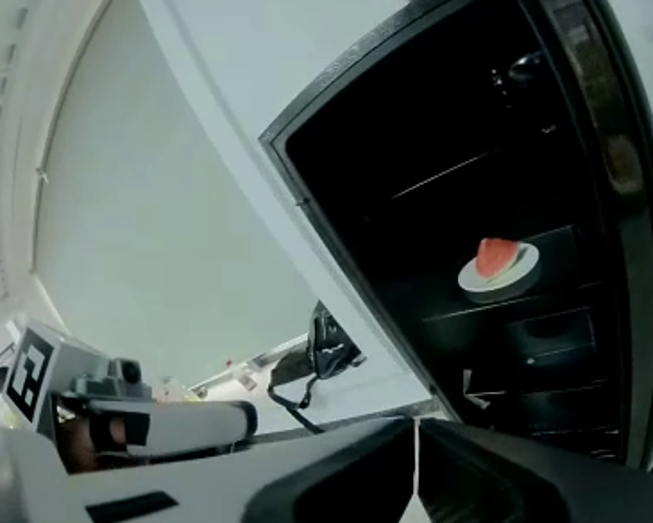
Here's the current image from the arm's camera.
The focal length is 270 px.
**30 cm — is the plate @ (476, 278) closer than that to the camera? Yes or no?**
no

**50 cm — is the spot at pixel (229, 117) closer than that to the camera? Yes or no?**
no

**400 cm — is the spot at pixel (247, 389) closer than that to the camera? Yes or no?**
yes

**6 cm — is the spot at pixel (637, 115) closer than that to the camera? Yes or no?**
no

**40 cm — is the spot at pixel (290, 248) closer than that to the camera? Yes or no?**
no

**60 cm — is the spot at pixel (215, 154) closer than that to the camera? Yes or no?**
no

